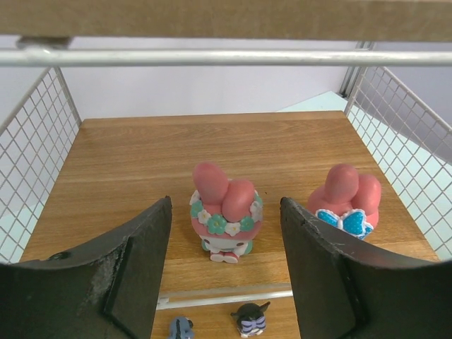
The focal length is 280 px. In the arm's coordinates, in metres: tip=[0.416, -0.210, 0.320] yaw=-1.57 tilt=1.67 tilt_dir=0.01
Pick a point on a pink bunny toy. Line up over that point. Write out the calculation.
Pink bunny toy: pixel (227, 205)
Spot straight below the gripper: (224, 204)
Offset right in the image: about 0.001 m
Offset up in the image: about -0.001 m
Image right, in the arm's axes = (cos(yaw), sin(yaw)) = (cos(-1.57), sin(-1.57)) = (0.001, -1.000)
Image up, in the arm's axes = (-sin(yaw), cos(yaw)) = (1.000, 0.001)
Move = offset right * image right + offset up * image up = 0.001 * (0.001, -1.000) + (-0.001) * (1.000, 0.001) = (-0.001, -0.001) m
Goal = tip + move = (0.416, -0.210) + (-0.001, -0.001) = (0.415, -0.211) m
Distance to move = sqrt((-0.001)^2 + (-0.001)^2) = 0.001 m
Lined up before moving (within 0.02 m)? 0.001 < 0.02, so yes
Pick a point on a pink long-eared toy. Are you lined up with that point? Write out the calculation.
Pink long-eared toy: pixel (346, 203)
Spot straight below the gripper: (224, 204)
Offset right in the image: about 0.069 m
Offset up in the image: about 0.006 m
Image right, in the arm's axes = (cos(yaw), sin(yaw)) = (cos(-1.57), sin(-1.57)) = (0.001, -1.000)
Image up, in the arm's axes = (-sin(yaw), cos(yaw)) = (1.000, 0.001)
Move = offset right * image right + offset up * image up = 0.069 * (0.001, -1.000) + 0.006 * (1.000, 0.001) = (0.006, -0.069) m
Goal = tip + move = (0.416, -0.210) + (0.006, -0.069) = (0.422, -0.279) m
Distance to move = sqrt(0.006^2 + (-0.069)^2) = 0.069 m
Lined up (within 0.02 m)? 0.069 >= 0.02, so no
